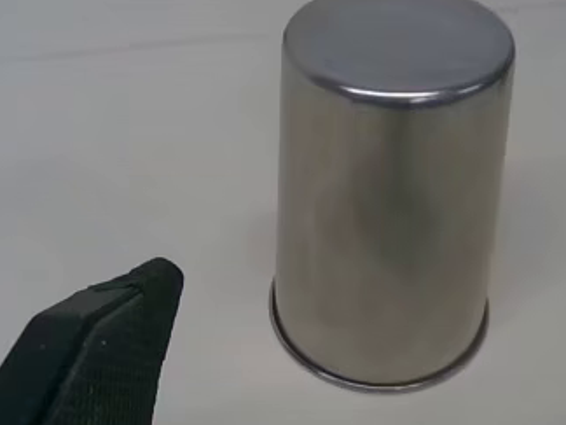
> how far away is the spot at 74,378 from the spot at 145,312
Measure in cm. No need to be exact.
around 2cm
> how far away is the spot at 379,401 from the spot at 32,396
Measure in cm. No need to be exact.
around 12cm
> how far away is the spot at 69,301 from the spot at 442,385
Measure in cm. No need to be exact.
around 11cm
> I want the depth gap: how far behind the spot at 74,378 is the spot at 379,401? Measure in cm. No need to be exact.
around 10cm
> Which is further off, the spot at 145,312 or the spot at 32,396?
the spot at 145,312
